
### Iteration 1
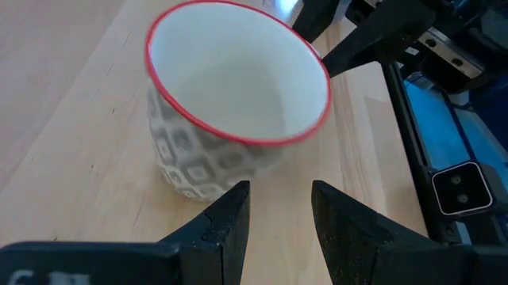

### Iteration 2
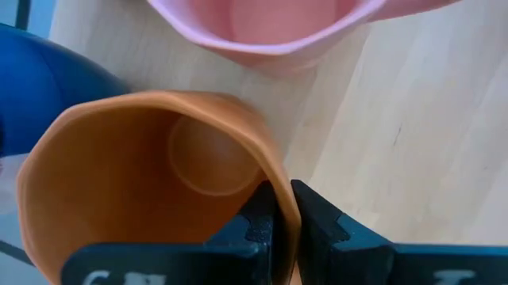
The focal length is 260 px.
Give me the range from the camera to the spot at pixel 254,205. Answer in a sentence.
That's 80 millimetres.

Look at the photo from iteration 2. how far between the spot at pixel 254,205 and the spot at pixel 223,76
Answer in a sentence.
I get 265 millimetres.

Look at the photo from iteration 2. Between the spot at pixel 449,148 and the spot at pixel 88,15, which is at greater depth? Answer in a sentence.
The spot at pixel 88,15 is the farther one.

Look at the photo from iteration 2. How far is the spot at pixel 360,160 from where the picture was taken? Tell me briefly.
Estimated at 308 millimetres.

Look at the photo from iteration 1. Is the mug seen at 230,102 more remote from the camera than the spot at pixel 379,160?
No

